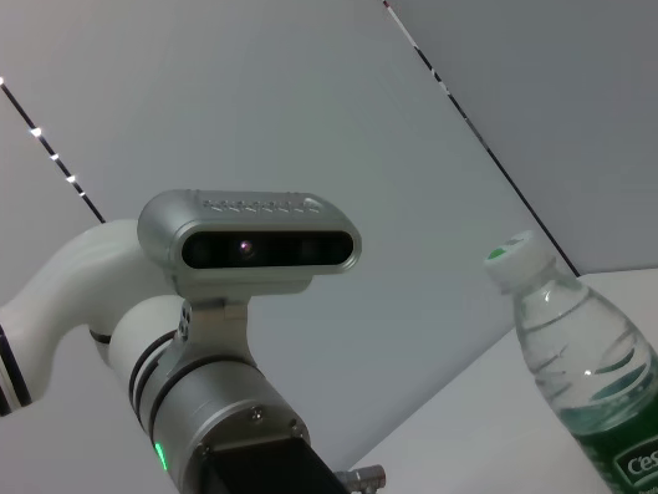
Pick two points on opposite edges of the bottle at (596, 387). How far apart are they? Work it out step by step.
Physical size ≈ 6.0 cm
Opposite edges: (556, 415), (654, 348)
Size in pixels = sqrt((654 - 556)^2 + (415 - 348)^2) = 119 px
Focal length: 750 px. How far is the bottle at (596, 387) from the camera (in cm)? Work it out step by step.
Distance = focal length * physical size / size in pixels = 750 * 6.0 / 119 = 37.8 cm
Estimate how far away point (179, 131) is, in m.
0.816
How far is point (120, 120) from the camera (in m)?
0.801
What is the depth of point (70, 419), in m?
0.762
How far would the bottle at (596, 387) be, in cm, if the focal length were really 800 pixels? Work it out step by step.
Distance = focal length * physical size / size in pixels = 800 * 6.0 / 119 = 40.3 cm
